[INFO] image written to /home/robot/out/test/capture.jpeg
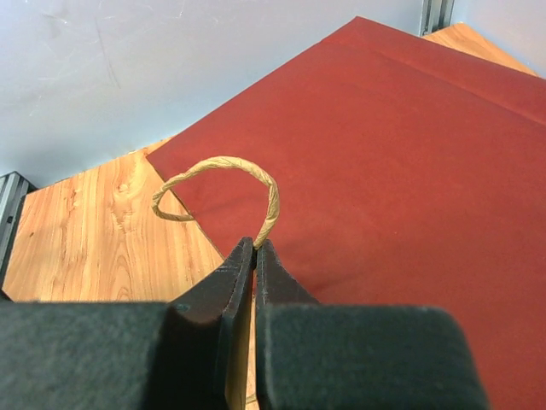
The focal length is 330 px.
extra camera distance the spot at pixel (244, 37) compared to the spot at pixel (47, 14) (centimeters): 7.9
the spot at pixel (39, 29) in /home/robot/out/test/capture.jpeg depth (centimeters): 41.0
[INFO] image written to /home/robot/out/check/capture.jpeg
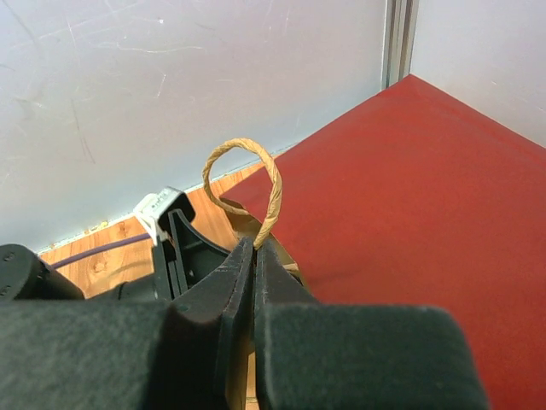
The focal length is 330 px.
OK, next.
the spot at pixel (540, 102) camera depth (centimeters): 35.3
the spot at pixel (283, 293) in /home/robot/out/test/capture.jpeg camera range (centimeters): 8.6
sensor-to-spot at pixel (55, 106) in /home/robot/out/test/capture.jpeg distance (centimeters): 48.8
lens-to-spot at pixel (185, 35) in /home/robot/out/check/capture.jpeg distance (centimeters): 40.8
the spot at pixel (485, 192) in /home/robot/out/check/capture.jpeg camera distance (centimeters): 30.4
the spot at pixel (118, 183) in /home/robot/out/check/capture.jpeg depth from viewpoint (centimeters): 51.8
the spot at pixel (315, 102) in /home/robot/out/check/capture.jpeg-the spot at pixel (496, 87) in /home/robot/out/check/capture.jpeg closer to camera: spot at pixel (496, 87) in /home/robot/out/check/capture.jpeg
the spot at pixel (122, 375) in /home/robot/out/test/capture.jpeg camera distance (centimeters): 2.9
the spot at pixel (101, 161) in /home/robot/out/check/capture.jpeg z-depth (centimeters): 48.4
